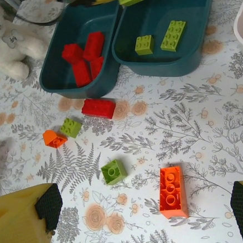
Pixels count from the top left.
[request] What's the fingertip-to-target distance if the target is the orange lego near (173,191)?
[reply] ~229 mm.
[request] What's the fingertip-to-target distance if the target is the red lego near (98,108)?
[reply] ~340 mm.
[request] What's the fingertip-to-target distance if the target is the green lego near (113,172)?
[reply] ~289 mm.
